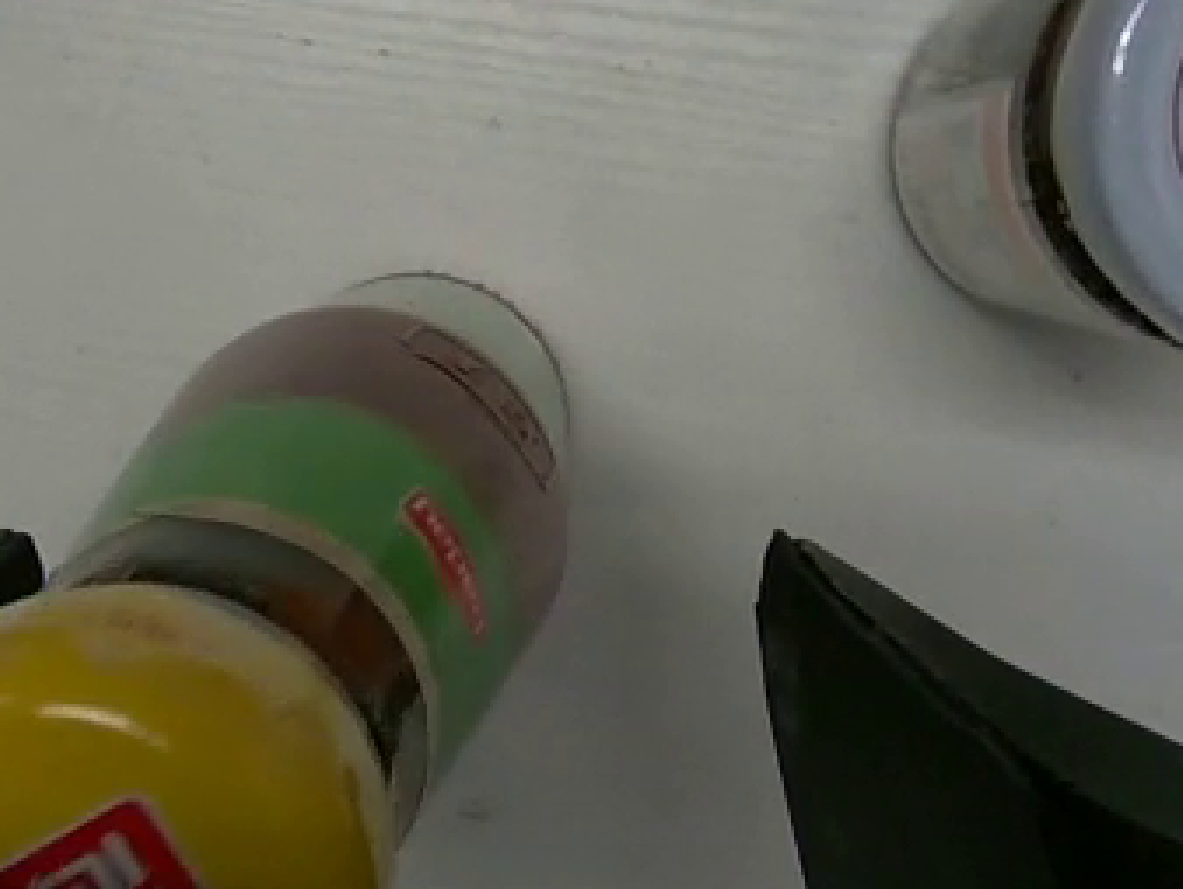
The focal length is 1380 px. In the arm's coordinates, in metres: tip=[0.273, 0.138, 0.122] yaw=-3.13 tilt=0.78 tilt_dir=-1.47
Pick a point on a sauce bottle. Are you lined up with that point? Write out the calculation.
Sauce bottle: pixel (92, 852)
Spot straight below the gripper: (398, 568)
Offset right in the picture: about -0.007 m
Offset up in the picture: about 0.000 m
Picture right, in the arm's axes = (cos(yaw), sin(yaw)) = (cos(-3.13), sin(-3.13)) = (-1.000, -0.012)
Picture up, in the arm's axes = (-sin(yaw), cos(yaw)) = (0.012, -1.000)
Move = offset right * picture right + offset up * picture up = -0.007 * (-1.000, -0.012) + 0.000 * (0.012, -1.000) = (0.007, 0.000) m
Goal = tip + move = (0.273, 0.138) + (0.007, 0.000) = (0.280, 0.138) m
Length of the move = sqrt(0.007^2 + 0.000^2) = 0.007 m
Lined up (within 0.02 m)? 0.007 < 0.02, so yes
